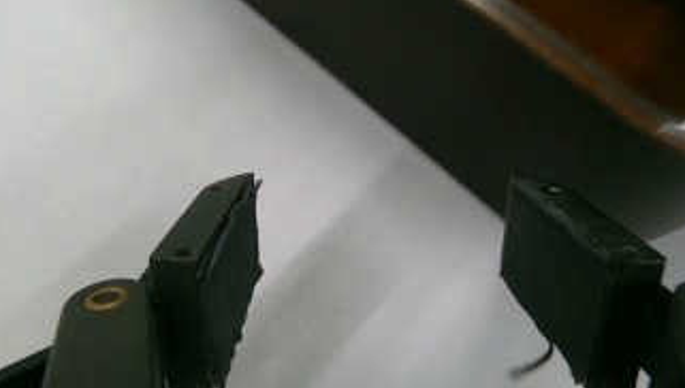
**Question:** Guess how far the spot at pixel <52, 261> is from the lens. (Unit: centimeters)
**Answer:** Around 14.9 cm

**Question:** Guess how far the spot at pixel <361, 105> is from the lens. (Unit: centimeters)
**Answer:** Around 18.0 cm

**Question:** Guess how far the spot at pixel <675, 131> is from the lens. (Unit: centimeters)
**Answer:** Around 8.2 cm

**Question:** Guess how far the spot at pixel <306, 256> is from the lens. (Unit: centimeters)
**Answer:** Around 15.7 cm

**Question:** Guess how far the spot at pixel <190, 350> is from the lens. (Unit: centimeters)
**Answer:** Around 7.1 cm

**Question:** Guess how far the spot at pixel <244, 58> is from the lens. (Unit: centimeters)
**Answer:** Around 18.4 cm

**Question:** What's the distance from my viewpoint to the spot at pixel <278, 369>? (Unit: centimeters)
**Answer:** Around 14.3 cm

